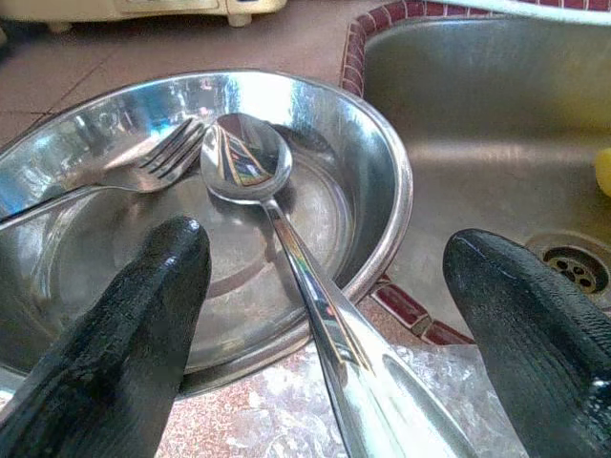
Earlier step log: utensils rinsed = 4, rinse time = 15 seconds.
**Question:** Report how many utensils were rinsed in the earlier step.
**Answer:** 4 utensils

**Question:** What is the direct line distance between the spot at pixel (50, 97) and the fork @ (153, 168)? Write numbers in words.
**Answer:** fourteen centimetres

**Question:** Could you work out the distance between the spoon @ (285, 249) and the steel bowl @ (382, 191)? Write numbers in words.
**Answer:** five centimetres

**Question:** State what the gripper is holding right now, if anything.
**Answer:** Nothing, the jaws are open

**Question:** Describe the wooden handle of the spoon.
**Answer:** The spoon's handle isn't wooden; it is shiny metal.

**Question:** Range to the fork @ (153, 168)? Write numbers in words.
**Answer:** eighteen centimetres

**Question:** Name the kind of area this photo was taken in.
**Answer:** A counter beside a sink

